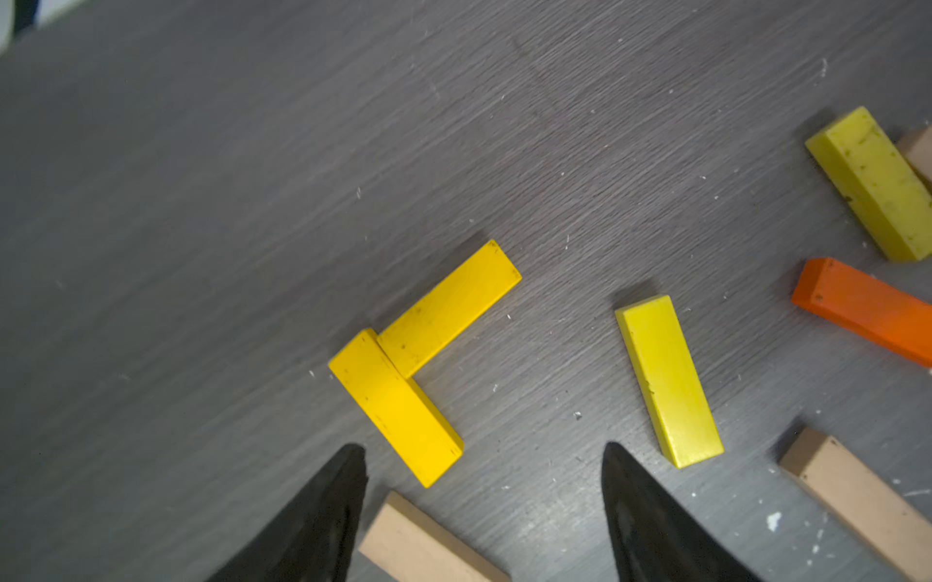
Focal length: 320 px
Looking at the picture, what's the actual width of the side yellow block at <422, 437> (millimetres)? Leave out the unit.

31

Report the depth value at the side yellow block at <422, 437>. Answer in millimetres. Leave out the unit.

183

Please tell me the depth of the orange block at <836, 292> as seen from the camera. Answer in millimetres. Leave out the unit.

186

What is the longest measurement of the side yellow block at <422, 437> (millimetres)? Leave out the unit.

87

